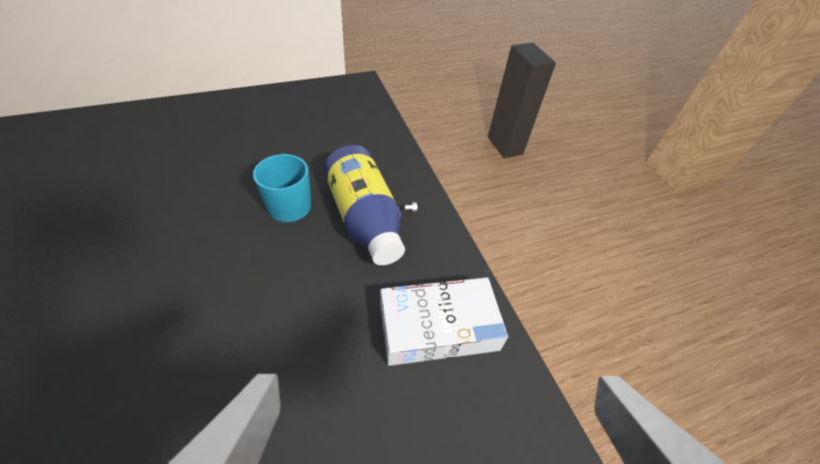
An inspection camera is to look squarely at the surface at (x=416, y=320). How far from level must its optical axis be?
roughly 90°
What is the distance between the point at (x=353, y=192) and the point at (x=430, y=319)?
roughly 0.137 metres
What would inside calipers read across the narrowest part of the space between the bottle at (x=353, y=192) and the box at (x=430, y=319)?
roughly 0.032 metres
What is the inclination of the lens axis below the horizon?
roughly 50°
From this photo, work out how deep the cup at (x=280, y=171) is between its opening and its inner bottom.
roughly 0.044 metres
